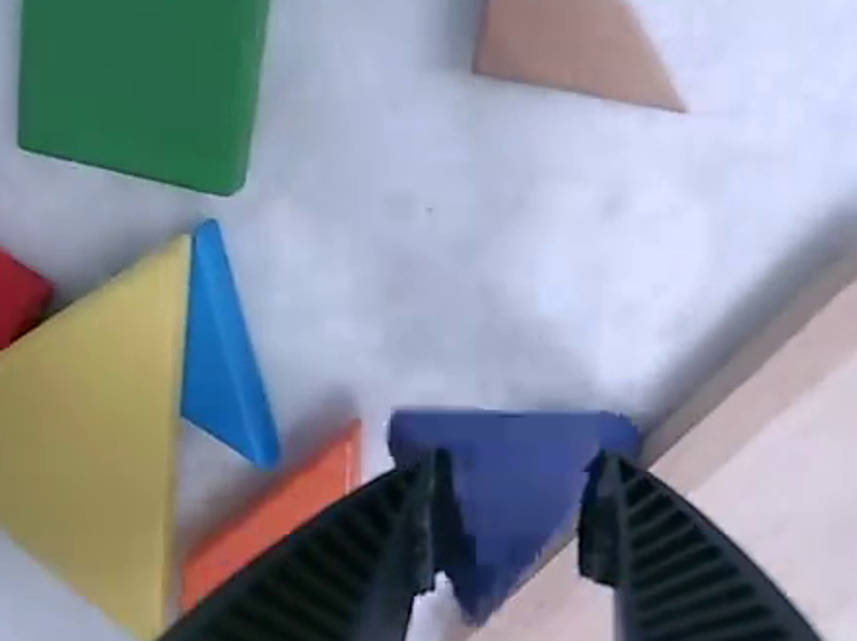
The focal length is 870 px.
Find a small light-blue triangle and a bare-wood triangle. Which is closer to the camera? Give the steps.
Small light-blue triangle: pixel (226, 356), depth: about 14.9 cm
Bare-wood triangle: pixel (566, 18), depth: about 12.7 cm
Depths: 12.7 < 14.9
Closer to the camera: bare-wood triangle
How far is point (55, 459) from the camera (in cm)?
15.2
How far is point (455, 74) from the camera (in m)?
0.137
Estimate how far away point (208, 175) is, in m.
0.137
